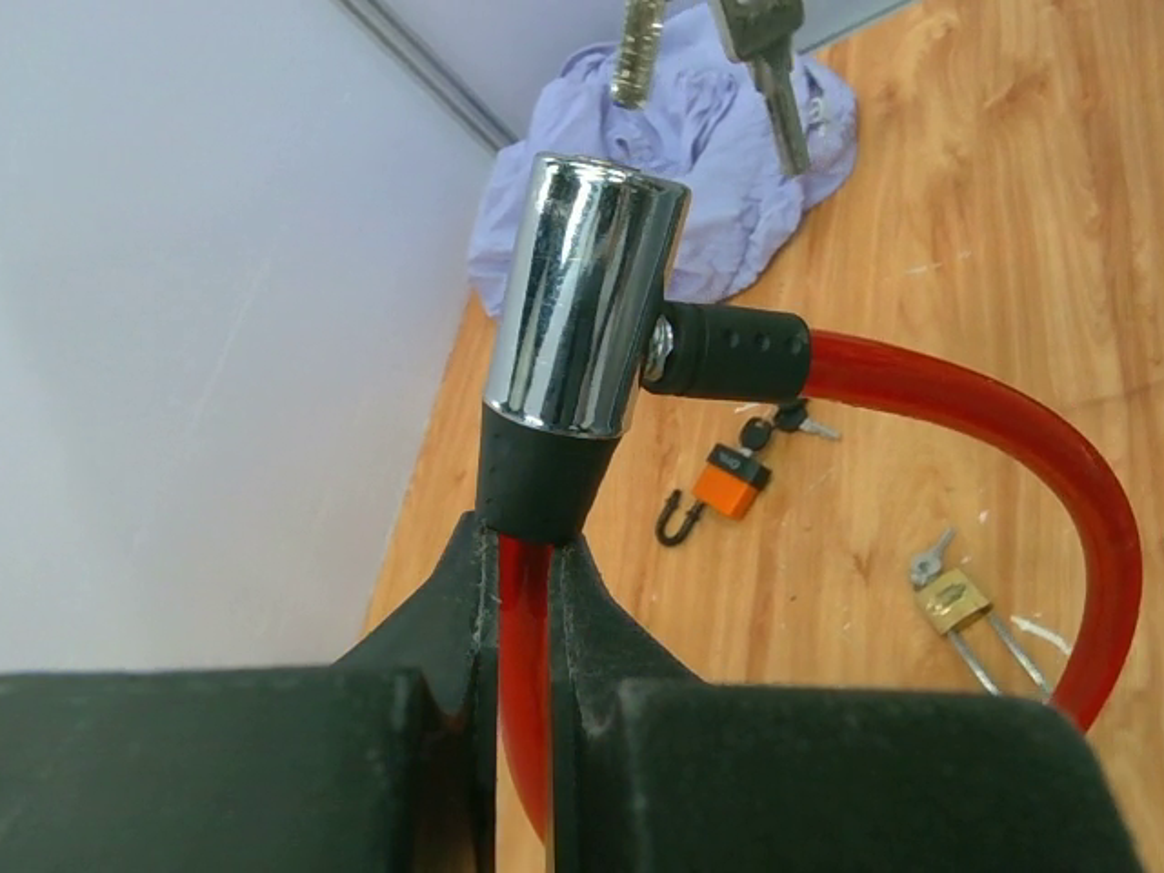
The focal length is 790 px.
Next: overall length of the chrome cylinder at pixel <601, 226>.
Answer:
about 1.5 inches
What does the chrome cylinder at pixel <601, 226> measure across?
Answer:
about 0.9 inches
